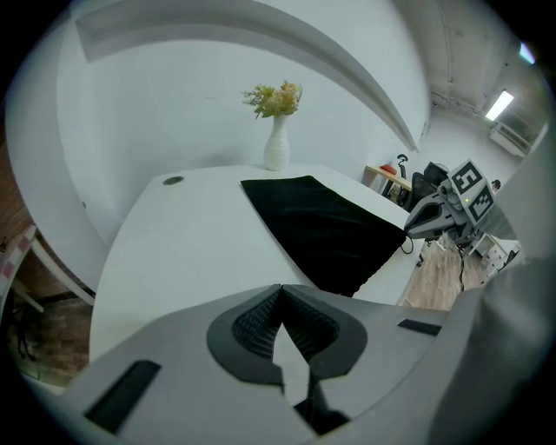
Straight-line distance, pixel (369,164) to pixel (203,297)? (Unit: centimeters) Reply in plain English.
189.4 cm or so.
In this photo, does pixel (251,115) lie less than 100 cm from the point the shot was taken from?
yes
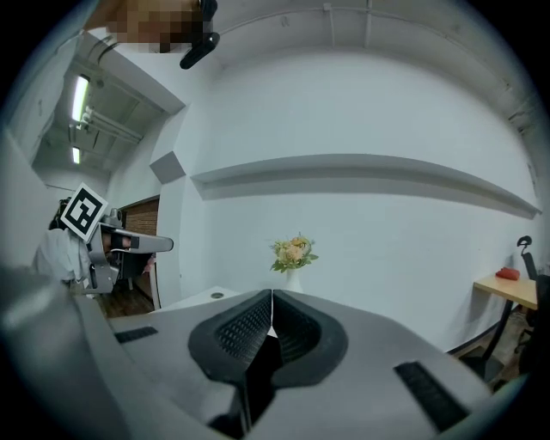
Straight-line distance, pixel (245,250) to pixel (366,320)? (Unit: centimeters) Reply in plain English.
81.7 cm or so.
In this photo, does pixel (226,121) lie less than 200 cm from the point the shot was taken from?
yes
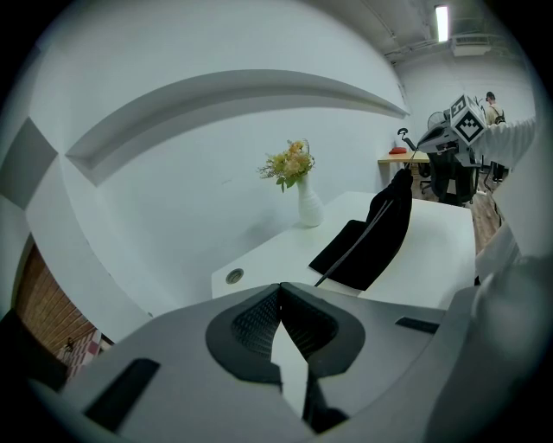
Straight-line distance, pixel (236,111) to pixel (174,289)? (Unit: centimeters) Reply in plain English.
95.3 cm or so.
In this photo, does pixel (361,207) lie less than 32 cm from the point the shot was taken from?
no
